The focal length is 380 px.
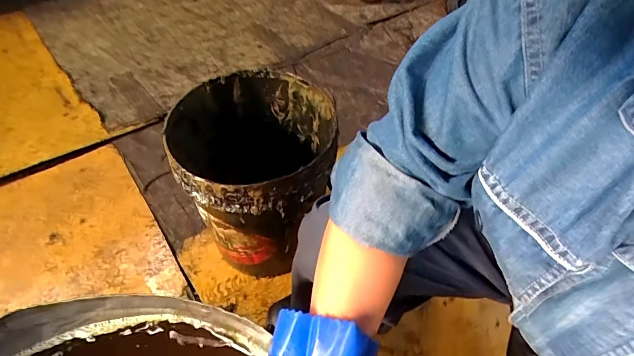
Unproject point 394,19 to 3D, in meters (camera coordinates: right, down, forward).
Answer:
(0.277, -0.570, 1.349)

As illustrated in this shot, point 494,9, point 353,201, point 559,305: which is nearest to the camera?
point 494,9

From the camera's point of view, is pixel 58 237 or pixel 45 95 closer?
pixel 58 237

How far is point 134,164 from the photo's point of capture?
0.98 m

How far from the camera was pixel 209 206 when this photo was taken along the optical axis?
59.9 centimetres

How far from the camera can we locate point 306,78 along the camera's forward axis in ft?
3.67

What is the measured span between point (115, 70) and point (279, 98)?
0.70 meters

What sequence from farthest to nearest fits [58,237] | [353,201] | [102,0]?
[102,0] > [58,237] > [353,201]

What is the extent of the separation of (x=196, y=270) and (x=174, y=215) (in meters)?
0.15

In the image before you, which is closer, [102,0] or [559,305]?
[559,305]

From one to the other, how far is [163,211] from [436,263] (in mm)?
691

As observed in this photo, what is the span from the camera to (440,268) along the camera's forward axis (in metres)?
0.41

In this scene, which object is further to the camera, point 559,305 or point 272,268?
point 272,268

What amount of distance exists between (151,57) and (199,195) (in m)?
0.73

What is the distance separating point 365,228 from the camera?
314 mm

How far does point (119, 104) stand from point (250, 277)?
660 mm

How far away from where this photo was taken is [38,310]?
0.41 metres

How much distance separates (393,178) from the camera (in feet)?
1.02

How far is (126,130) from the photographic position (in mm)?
1007

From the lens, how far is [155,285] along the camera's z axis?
0.80 m

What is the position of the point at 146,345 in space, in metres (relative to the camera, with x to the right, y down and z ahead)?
(-0.203, 0.200, 0.448)

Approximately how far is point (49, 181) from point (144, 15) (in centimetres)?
60.3

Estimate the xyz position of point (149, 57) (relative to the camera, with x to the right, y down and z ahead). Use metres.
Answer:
(-0.503, -0.363, 1.128)
